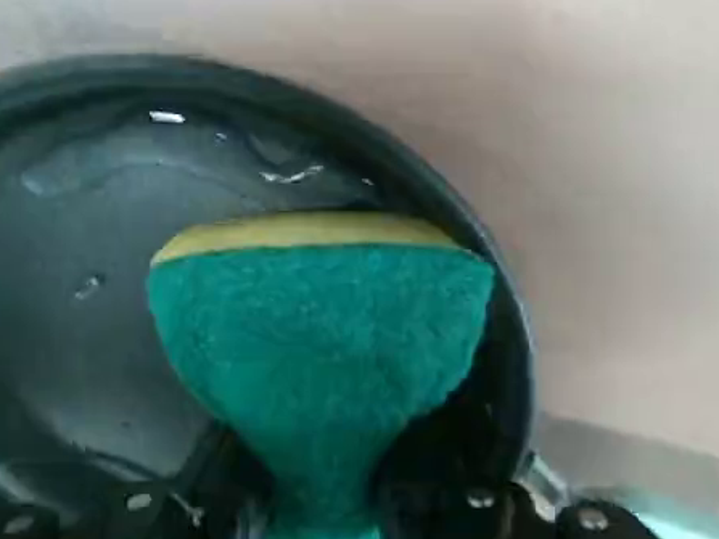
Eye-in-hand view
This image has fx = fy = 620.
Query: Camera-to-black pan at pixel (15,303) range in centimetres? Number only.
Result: 16.1
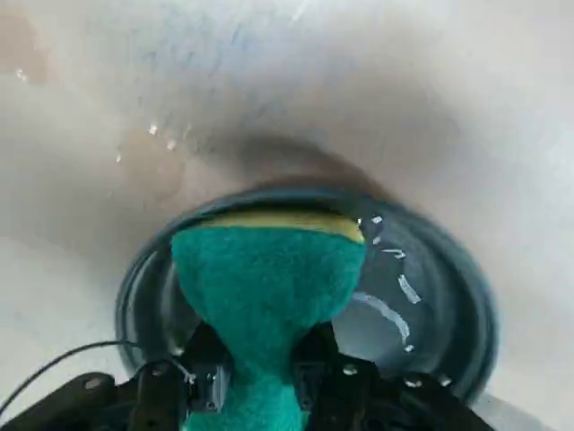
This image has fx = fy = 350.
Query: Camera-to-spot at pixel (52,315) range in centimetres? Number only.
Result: 19.2
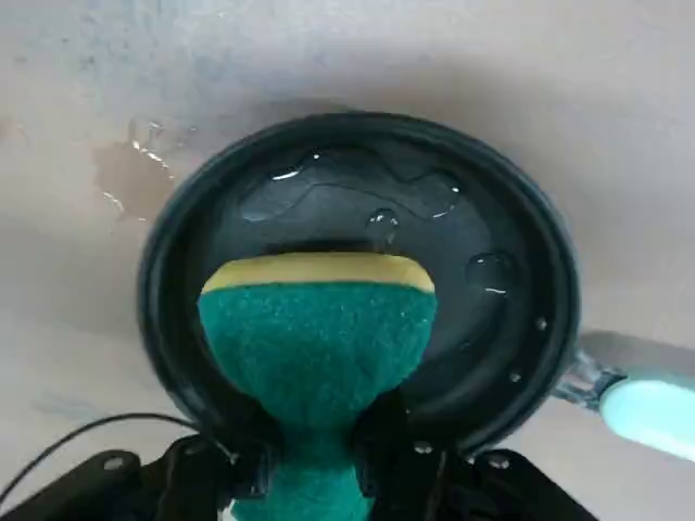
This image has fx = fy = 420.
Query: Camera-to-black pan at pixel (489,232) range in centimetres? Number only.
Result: 16.4
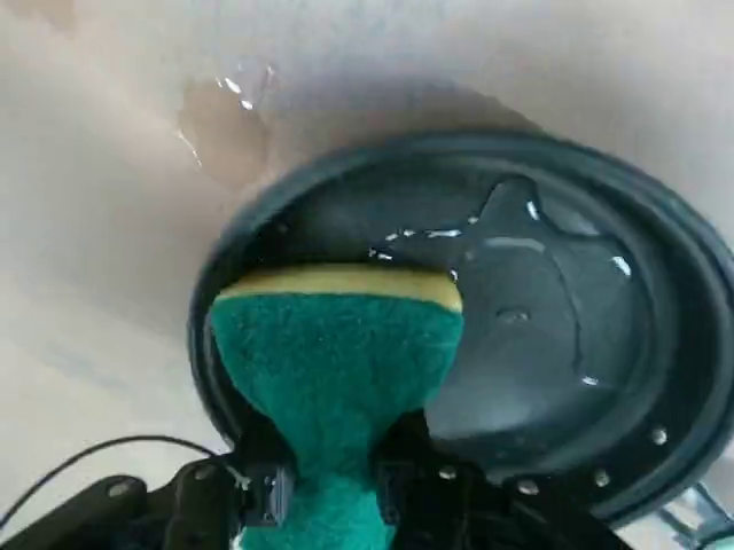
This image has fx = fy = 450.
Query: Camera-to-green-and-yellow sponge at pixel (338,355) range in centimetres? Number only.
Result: 11.9
